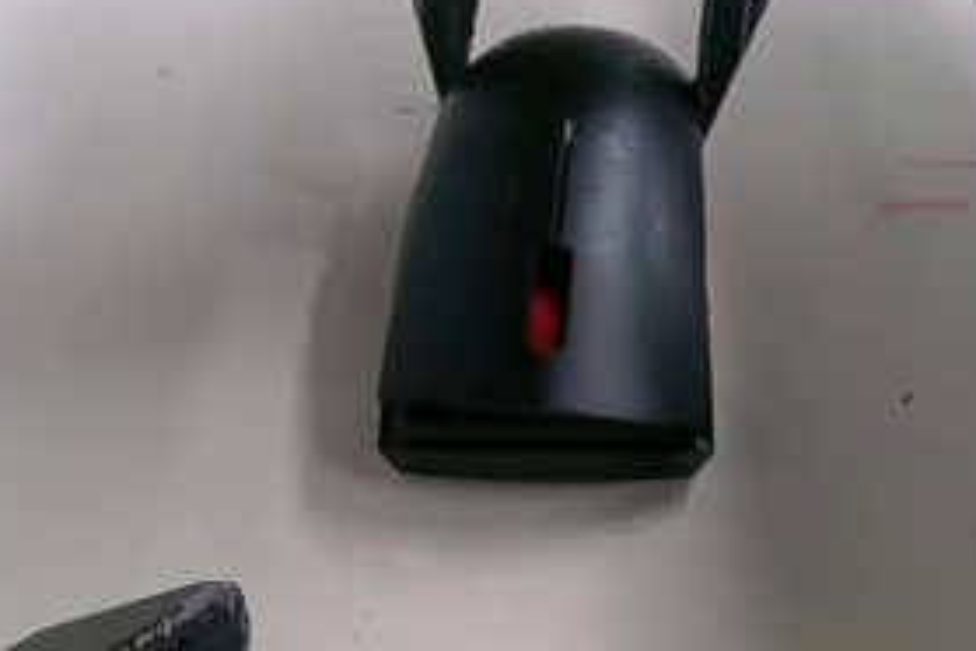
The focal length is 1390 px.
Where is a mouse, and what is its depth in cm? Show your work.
Location: (550, 306)
Edges: (400, 255), (704, 255)
Apparent size = 704 - 400 = 304 px
Physical size ≈ 5.4 cm
Distance from the camera = focal length × physical size / apparent size = 1390 × 5.4 / 304 = 24.7 cm
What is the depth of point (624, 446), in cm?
22.5
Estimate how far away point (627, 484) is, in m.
0.233
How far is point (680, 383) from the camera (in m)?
0.229
